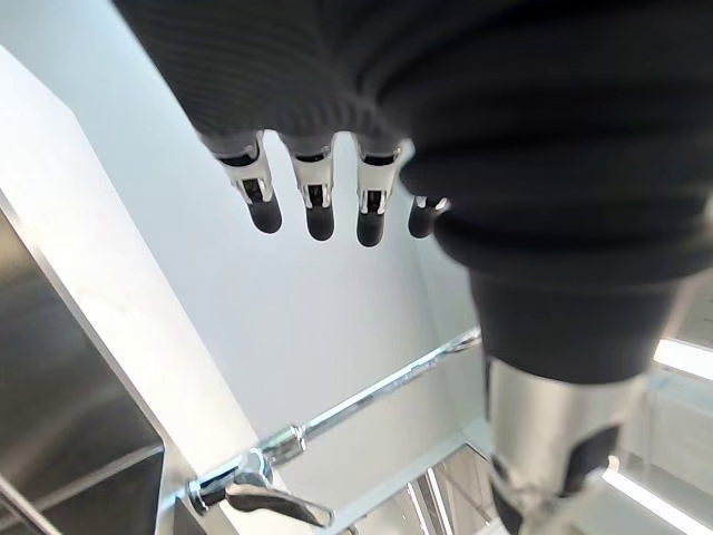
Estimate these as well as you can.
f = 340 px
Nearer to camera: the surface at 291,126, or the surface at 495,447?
the surface at 291,126
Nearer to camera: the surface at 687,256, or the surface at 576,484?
the surface at 687,256
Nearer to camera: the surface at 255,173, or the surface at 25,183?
the surface at 255,173
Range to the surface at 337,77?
~2.5 inches
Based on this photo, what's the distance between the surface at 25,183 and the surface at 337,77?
~19.4 inches
